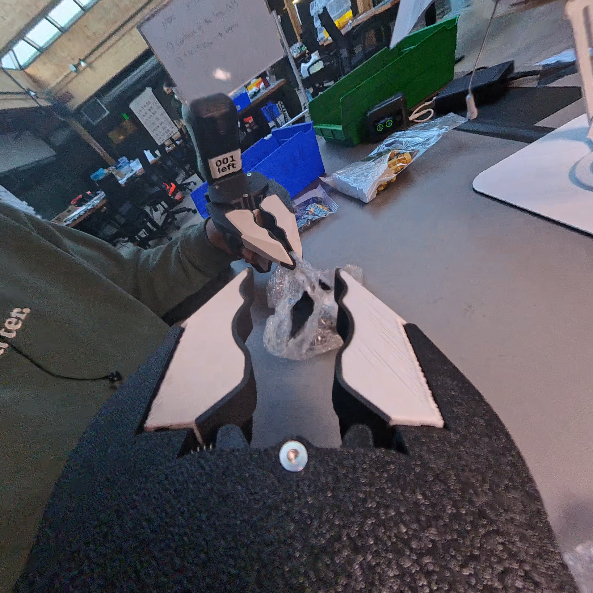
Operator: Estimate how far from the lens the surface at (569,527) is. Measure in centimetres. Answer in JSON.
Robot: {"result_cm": 12.2}
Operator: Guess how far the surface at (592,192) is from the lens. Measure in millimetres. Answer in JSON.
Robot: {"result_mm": 226}
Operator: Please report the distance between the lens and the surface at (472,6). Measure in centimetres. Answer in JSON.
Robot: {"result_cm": 346.8}
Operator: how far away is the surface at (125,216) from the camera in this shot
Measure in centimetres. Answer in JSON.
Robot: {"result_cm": 313.9}
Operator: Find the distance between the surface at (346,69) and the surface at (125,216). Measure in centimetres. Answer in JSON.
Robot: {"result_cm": 319.9}
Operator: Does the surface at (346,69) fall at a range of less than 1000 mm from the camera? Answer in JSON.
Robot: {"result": false}
